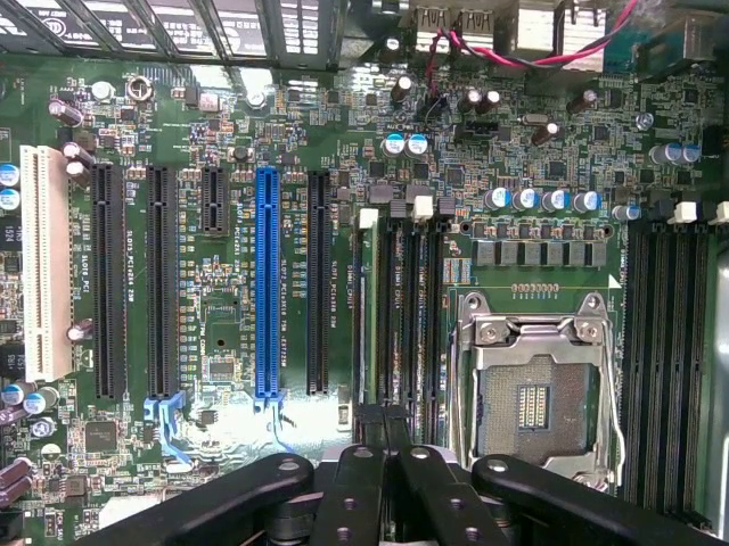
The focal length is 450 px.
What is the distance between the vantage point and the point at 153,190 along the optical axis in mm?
171

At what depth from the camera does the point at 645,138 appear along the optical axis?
0.664ft

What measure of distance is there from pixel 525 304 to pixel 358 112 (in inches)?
4.34

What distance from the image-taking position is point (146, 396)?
0.597 ft

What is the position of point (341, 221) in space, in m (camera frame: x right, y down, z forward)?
(-0.009, -0.024, 0.186)

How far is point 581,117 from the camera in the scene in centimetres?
19.8

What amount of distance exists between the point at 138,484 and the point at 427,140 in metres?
0.19

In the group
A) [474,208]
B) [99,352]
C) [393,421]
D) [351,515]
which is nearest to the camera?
[351,515]

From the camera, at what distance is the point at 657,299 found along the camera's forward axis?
0.20 metres

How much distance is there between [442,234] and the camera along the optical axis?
0.19 meters

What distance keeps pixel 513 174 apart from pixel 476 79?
1.72 inches

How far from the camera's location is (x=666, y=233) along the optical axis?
196 millimetres

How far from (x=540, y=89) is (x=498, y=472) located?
0.526 feet

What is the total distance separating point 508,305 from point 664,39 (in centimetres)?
12.9

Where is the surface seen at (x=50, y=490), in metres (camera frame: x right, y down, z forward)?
(-0.126, 0.086, 0.179)

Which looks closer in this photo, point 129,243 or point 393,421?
point 393,421

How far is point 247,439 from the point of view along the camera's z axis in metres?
0.19

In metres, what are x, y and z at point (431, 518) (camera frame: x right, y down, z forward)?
(0.012, 0.042, 0.078)

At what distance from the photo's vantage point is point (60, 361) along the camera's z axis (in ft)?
0.55

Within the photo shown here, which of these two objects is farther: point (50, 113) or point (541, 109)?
point (541, 109)

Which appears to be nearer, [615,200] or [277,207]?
[277,207]

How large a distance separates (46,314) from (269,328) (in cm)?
8.1

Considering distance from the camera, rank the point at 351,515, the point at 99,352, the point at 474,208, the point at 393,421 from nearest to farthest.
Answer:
1. the point at 351,515
2. the point at 393,421
3. the point at 99,352
4. the point at 474,208
